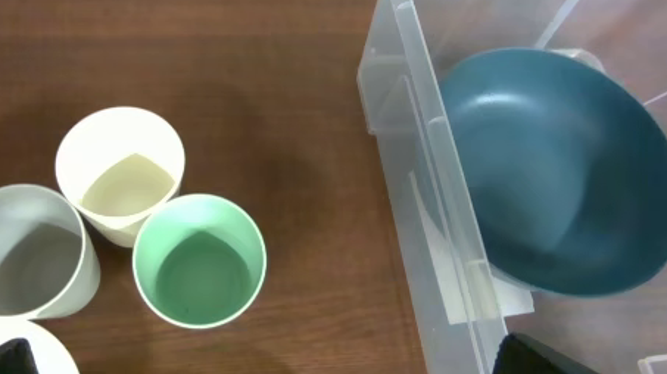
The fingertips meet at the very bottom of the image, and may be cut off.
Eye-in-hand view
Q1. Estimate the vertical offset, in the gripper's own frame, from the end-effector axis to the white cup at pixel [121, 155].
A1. Down: 5.4 cm.

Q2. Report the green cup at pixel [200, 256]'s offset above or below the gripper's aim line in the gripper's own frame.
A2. Down: 12.5 cm.

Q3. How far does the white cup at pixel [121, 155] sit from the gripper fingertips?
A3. Around 27.6 cm.

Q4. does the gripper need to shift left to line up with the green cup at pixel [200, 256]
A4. Yes.

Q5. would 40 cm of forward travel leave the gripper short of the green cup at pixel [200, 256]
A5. No.

